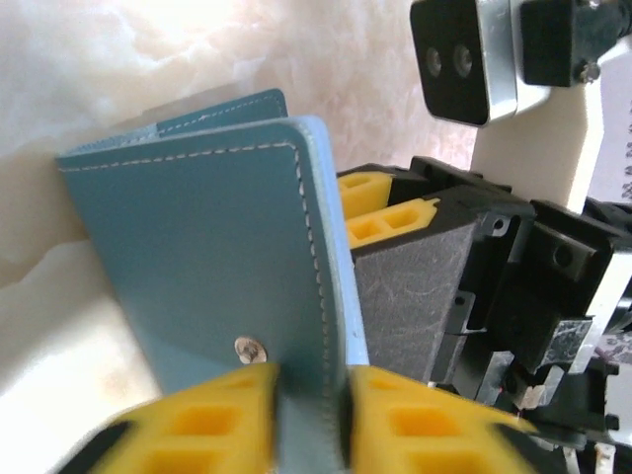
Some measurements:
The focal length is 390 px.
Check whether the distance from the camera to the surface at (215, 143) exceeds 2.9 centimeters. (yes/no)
Yes
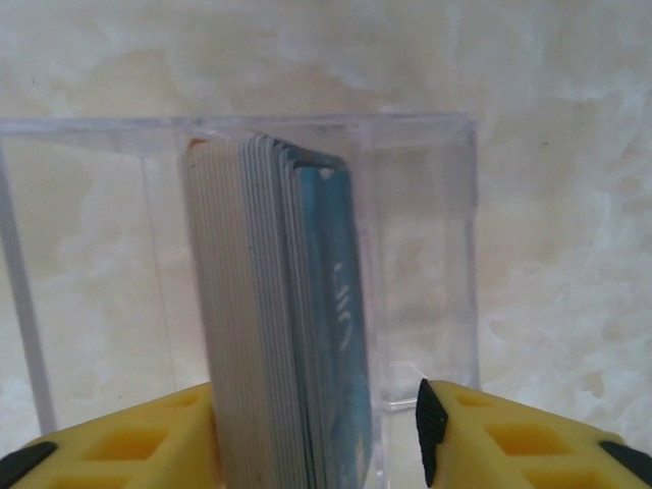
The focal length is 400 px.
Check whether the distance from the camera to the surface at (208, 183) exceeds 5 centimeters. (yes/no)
Yes
